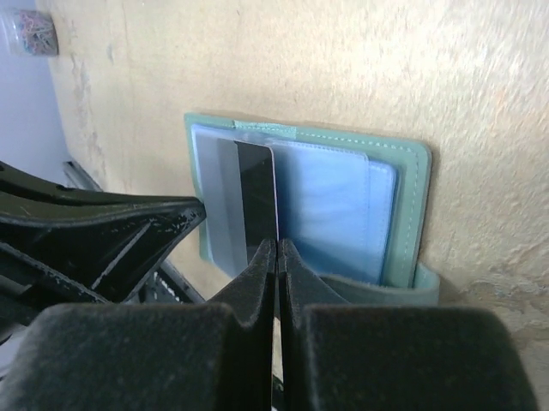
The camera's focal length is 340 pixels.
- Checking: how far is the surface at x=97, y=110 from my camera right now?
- 39 cm
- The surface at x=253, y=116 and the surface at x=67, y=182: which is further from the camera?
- the surface at x=67, y=182
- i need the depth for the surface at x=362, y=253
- 13 cm
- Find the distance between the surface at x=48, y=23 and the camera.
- 44 cm
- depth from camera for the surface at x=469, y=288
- 11 cm
